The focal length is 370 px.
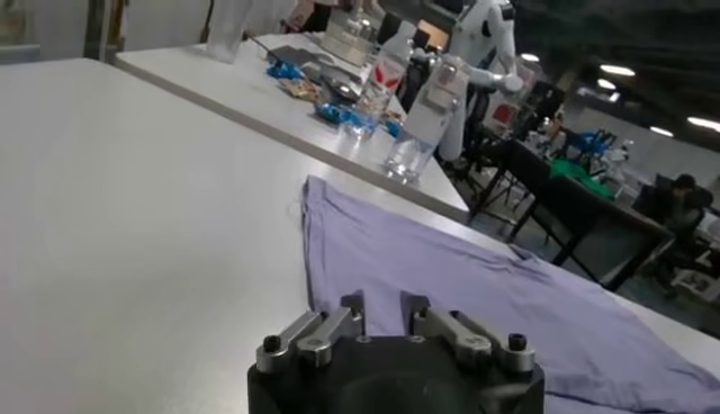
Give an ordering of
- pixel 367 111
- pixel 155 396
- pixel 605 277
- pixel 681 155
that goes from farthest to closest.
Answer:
pixel 681 155 > pixel 605 277 > pixel 367 111 > pixel 155 396

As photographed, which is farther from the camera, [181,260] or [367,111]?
[367,111]

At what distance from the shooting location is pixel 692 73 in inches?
233.21

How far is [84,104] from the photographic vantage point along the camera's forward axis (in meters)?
0.359

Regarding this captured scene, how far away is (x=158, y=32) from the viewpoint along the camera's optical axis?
210.6 centimetres

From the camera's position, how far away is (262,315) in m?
0.239

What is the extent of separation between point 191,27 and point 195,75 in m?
2.299

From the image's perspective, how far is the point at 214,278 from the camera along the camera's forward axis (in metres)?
0.247

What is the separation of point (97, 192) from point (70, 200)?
19mm

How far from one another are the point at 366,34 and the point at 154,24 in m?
1.166

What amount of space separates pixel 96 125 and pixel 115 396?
0.896ft

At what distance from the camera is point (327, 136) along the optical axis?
2.070ft

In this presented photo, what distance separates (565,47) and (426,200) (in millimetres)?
7413

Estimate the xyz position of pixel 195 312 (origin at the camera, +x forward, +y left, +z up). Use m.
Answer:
(0.219, 0.098, -0.059)

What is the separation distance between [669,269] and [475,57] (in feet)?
11.634

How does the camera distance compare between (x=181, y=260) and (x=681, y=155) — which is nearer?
(x=181, y=260)

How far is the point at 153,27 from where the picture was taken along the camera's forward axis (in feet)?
6.659

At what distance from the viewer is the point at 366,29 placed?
1986mm

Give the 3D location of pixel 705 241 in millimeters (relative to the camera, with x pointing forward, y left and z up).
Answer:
(3624, -3404, -279)

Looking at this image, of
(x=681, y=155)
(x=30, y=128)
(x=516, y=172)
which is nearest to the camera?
(x=30, y=128)

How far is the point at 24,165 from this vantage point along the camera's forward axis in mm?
254

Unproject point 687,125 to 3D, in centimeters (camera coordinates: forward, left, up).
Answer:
(606.6, -540.4, 144.3)

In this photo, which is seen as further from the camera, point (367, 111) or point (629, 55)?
point (629, 55)
